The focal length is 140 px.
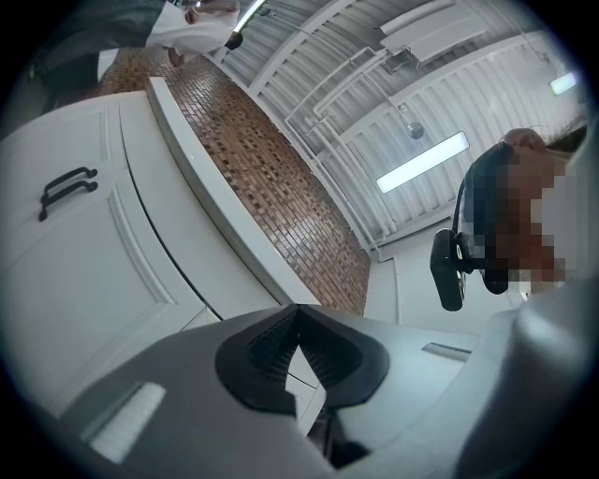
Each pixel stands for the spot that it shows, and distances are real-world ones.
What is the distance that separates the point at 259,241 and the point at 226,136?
127.0 cm

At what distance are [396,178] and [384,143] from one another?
0.611 meters

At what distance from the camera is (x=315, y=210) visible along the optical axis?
1.482 meters

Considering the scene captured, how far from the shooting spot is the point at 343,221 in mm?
1897

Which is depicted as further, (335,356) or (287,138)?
(287,138)

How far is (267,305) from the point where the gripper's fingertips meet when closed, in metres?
0.166

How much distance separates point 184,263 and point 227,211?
106 millimetres

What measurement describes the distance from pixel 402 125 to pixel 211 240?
2433 mm

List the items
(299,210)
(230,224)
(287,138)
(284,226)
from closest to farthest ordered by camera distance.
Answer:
1. (230,224)
2. (284,226)
3. (299,210)
4. (287,138)

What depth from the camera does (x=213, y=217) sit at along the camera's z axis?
0.742 ft

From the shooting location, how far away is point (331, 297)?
1.109m

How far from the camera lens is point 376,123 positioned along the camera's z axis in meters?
1.504

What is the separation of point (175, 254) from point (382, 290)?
1837mm

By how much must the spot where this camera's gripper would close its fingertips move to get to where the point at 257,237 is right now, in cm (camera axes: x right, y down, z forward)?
(-8.3, -5.4, 13.3)

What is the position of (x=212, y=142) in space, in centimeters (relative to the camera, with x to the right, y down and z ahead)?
(-65.9, -71.7, 84.9)

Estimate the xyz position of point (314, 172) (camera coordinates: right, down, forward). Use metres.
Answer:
(0.196, -0.921, 1.895)

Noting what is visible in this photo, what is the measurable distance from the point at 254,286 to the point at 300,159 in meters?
1.928

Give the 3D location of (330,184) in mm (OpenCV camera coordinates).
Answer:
(449, -773, 1974)

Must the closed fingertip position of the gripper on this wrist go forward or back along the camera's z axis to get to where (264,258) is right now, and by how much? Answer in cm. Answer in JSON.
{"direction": "forward", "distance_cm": 12.3}

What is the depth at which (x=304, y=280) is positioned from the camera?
3.210 feet

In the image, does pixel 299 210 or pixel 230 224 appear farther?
pixel 299 210

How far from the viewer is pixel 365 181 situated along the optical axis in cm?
191.2

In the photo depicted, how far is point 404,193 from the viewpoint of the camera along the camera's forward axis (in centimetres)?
180.9

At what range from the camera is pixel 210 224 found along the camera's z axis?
0.228 metres

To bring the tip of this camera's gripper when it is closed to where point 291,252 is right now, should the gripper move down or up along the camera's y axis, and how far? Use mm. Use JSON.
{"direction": "down", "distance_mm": 52}

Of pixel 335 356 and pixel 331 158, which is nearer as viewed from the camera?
pixel 335 356

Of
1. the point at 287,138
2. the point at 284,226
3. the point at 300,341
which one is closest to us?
the point at 300,341
